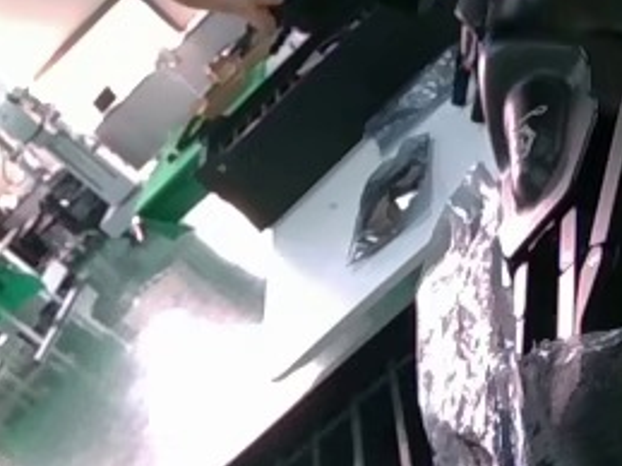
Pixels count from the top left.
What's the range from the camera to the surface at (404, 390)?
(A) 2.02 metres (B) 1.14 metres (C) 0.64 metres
(C)
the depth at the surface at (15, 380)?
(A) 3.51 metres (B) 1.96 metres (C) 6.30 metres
(C)
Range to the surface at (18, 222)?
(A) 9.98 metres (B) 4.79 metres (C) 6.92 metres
(C)
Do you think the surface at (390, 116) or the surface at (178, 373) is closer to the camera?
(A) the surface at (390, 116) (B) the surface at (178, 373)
(A)
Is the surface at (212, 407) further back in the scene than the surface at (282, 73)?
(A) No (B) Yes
(B)
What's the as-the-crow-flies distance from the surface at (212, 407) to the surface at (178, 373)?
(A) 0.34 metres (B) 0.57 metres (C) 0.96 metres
(B)
